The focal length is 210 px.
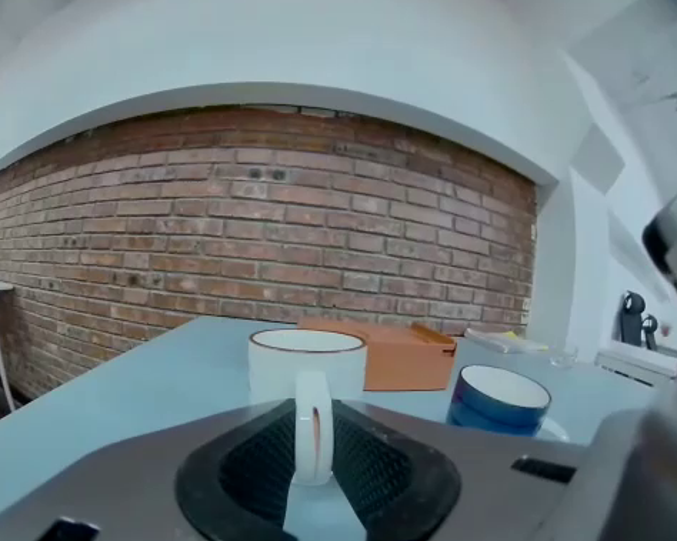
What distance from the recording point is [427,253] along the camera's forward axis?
2.238 ft

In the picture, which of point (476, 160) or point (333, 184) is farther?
point (476, 160)

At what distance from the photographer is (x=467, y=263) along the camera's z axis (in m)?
0.711

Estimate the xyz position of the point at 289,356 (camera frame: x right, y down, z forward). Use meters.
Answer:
(-0.025, 0.045, 0.104)

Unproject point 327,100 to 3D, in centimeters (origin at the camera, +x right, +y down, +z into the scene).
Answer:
(-1.6, -49.2, 55.2)

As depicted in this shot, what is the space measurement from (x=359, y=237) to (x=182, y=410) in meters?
0.583

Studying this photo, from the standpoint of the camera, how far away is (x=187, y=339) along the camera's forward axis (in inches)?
13.95

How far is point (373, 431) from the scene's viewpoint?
0.070 meters

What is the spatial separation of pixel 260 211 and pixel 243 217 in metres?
0.053

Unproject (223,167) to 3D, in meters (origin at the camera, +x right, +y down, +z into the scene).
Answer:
(-0.336, -0.322, 0.575)

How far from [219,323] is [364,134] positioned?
2.356 feet

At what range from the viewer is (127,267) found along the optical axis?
50.6 centimetres

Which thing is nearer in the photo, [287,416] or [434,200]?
[287,416]

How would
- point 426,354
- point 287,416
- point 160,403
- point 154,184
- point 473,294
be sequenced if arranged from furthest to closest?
point 473,294
point 154,184
point 426,354
point 160,403
point 287,416

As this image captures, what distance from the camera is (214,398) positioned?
197mm

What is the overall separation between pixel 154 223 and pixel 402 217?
77.1cm

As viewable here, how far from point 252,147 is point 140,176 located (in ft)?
1.289

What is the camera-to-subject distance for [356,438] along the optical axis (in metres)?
0.075

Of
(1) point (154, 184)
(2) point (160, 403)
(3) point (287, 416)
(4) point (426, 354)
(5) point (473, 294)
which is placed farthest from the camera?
(5) point (473, 294)

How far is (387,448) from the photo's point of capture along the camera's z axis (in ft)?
0.196

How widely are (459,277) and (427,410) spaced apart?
56.7cm

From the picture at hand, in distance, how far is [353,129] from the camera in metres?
0.648
